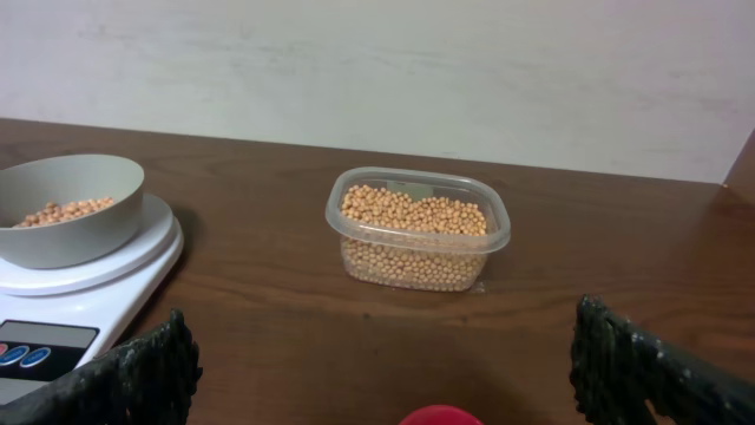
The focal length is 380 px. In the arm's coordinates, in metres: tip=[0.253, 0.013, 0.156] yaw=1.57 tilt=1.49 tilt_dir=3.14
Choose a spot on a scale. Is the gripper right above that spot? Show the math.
Scale: pixel (69, 306)
Where the gripper would land: below the picture
Offset right in the picture ≈ -0.212 m
Offset up in the picture ≈ 0.138 m
Picture right, in the arm's axes = (cos(yaw), sin(yaw)) = (cos(1.57), sin(1.57)) = (0.001, 1.000)
Picture up, in the arm's axes = (-sin(yaw), cos(yaw)) = (-1.000, 0.001)
Move = offset right · picture right + offset up · picture up = -0.212 · (0.001, 1.000) + 0.138 · (-1.000, 0.001) = (-0.138, -0.212) m
Target = tip + move = (0.253, 0.013) + (-0.138, -0.212) = (0.115, -0.199) m
Length of the move = √((-0.138)² + (-0.212)²) = 0.253 m
Lined up (within 0.02 m)? 0.253 ≥ 0.02, so no
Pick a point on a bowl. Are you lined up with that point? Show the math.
Bowl: pixel (77, 177)
Where the gripper would land: below the picture
Offset right in the picture ≈ -0.264 m
Offset up in the picture ≈ 0.245 m
Picture right, in the arm's axes = (cos(yaw), sin(yaw)) = (cos(1.57), sin(1.57)) = (0.001, 1.000)
Picture up, in the arm's axes = (-sin(yaw), cos(yaw)) = (-1.000, 0.001)
Move = offset right · picture right + offset up · picture up = -0.264 · (0.001, 1.000) + 0.245 · (-1.000, 0.001) = (-0.245, -0.264) m
Target = tip + move = (0.253, 0.013) + (-0.245, -0.264) = (0.008, -0.251) m
Length of the move = √((-0.245)² + (-0.264)²) = 0.360 m
Lined up (within 0.02 m)? 0.360 ≥ 0.02, so no
